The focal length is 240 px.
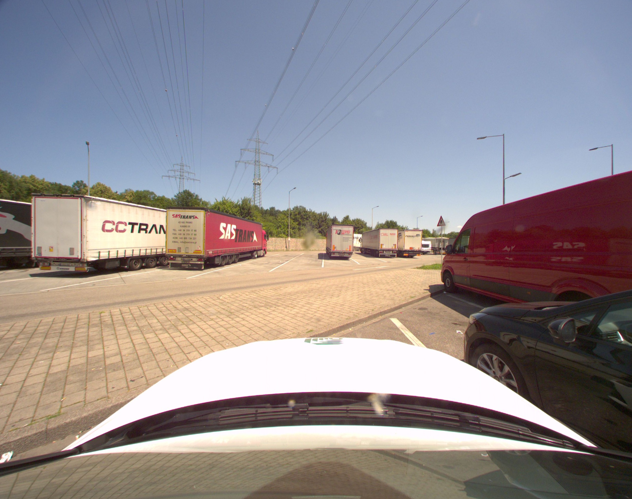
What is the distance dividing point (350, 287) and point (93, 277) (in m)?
13.1

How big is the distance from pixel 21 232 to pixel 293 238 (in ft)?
125

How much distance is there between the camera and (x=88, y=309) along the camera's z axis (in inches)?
233

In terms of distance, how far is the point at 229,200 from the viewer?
146 feet

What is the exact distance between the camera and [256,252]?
86.3ft

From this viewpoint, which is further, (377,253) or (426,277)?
(377,253)

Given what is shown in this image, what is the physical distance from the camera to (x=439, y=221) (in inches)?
661

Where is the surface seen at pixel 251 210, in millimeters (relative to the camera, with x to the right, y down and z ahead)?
(-13463, -7235, 46144)

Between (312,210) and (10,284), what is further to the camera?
(312,210)

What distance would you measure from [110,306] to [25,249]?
14.9 metres

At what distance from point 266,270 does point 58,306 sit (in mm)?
10563

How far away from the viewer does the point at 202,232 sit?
14887mm

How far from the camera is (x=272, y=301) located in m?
6.38

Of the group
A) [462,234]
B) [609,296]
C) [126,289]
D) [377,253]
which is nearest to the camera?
[609,296]

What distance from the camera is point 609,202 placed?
330 centimetres

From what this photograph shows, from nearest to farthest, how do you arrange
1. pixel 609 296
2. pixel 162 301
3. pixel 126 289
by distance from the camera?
pixel 609 296, pixel 162 301, pixel 126 289

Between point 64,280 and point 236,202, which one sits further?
point 236,202

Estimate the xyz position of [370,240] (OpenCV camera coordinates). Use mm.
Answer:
(8034, -1227, 37765)

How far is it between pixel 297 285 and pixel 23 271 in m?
16.6

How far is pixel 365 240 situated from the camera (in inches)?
1653

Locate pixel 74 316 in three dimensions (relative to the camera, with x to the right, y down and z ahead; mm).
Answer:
(-4975, 1366, 4789)

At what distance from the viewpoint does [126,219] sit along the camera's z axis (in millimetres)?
13772

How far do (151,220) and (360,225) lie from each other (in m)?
59.9
